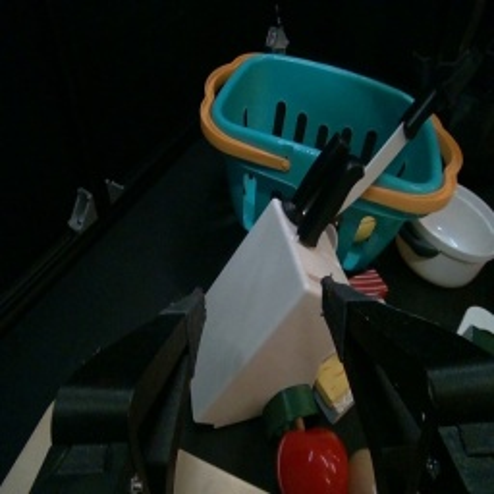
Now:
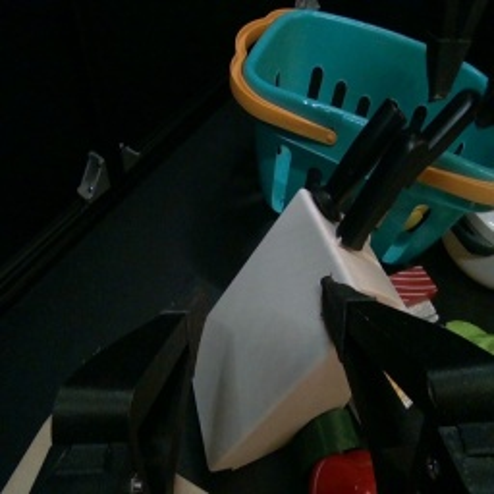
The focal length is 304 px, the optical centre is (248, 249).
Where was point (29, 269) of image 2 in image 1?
[26, 296]
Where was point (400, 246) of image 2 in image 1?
[356, 253]
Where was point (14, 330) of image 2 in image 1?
[13, 351]
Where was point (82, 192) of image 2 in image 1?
[72, 224]
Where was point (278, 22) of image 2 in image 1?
[243, 66]
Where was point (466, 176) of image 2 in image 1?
[396, 191]
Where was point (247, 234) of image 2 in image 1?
[223, 253]
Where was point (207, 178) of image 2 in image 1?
[186, 205]
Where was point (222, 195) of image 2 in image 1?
[200, 220]
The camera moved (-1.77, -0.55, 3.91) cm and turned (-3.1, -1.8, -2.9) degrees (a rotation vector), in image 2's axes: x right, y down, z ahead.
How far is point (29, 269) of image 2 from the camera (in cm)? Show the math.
Match in image 1: (26, 296)
Lens distortion: small, but non-square pixels can throw off triangulation
Estimated depth ≈ 26.8 cm
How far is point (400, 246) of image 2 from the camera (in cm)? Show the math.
Match in image 1: (356, 253)
Lens distortion: small
With the camera's turn undone = (356, 253) rotated by (3.1, 1.8, 2.9) degrees = (367, 242)
Shift in x = 367 − 400 = -33 px
Pixels from centre = 367 − 248 = 119 px
Depth = (focal length × move right − pixels from centre × move ahead) ÷ shift = (304 × (-1.77) − 119 × 3.91) ÷ (-33) = (-538.08 − 465.29) ÷ (-33) = -1003.37 ÷ (-33) = 30.4 cm
